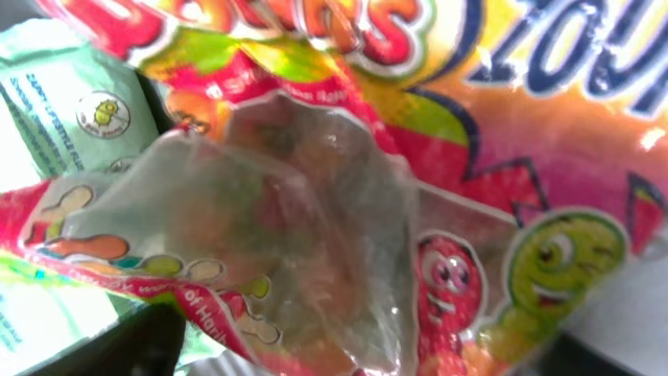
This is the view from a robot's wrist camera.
Operator: What is the two-direction offset between the gripper axis and the pale green packet at [70, 90] (centimeters)? Format: JSON Use signs: + is left and up.
Robot: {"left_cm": 7.2, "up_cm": 5.6}
Operator: I need the approach-axis distance from the fingertips to the pale green packet at [70, 90]. Measure in centimeters. Format: JSON
Robot: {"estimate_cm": 2.4}
